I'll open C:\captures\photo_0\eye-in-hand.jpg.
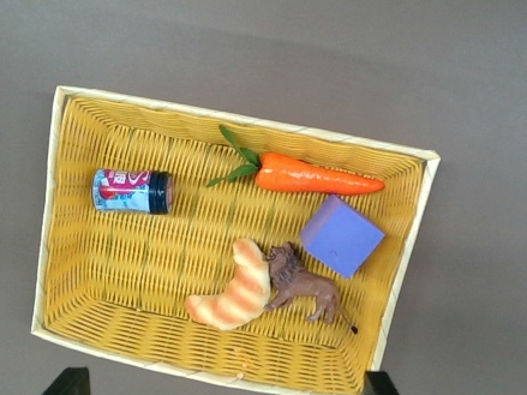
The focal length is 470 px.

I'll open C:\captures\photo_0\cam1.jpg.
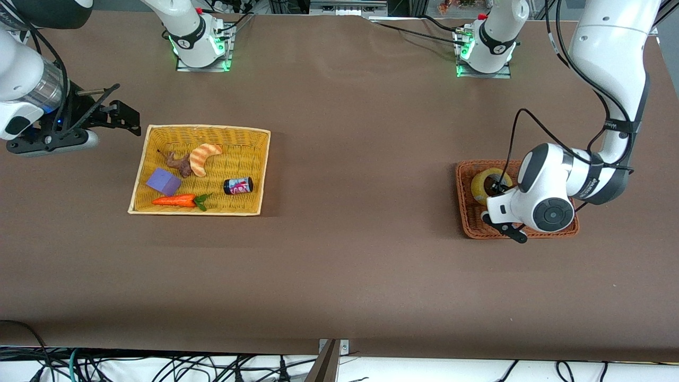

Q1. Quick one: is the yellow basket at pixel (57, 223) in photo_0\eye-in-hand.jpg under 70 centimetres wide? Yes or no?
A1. yes

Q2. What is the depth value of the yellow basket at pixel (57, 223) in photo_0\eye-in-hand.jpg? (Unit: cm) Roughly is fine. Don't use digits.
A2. fifty centimetres

